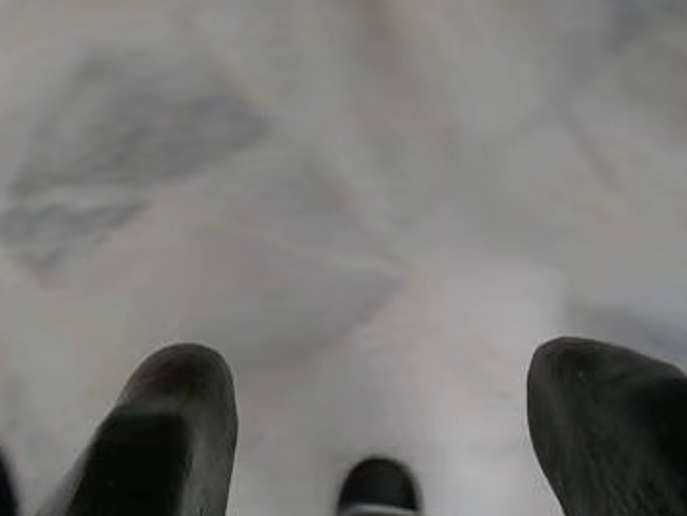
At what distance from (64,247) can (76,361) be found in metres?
0.102

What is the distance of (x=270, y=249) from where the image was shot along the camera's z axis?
67.4cm

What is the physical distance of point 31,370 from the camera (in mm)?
664

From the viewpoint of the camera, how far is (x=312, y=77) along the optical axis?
2.290ft

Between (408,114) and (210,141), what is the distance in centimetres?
17.5

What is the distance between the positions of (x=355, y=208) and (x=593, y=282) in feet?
0.692

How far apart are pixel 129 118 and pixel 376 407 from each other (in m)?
0.338

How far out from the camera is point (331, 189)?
68.1cm

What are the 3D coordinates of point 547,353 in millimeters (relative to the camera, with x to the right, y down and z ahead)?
(27, 13, 106)

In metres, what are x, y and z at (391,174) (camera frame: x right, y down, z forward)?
(0.041, -0.071, 0.682)

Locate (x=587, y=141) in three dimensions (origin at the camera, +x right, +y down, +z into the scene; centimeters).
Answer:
(20.9, -9.9, 68.7)

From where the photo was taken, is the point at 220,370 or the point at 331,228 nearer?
the point at 220,370

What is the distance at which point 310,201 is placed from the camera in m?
0.680

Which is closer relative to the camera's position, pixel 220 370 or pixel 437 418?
pixel 220 370

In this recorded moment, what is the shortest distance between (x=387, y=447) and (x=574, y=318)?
0.626 feet

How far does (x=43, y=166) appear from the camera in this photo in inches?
27.37

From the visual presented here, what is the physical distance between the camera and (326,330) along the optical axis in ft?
2.173

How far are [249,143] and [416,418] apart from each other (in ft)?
0.917

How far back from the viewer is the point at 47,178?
2.273ft

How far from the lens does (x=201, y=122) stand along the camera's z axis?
0.695 meters
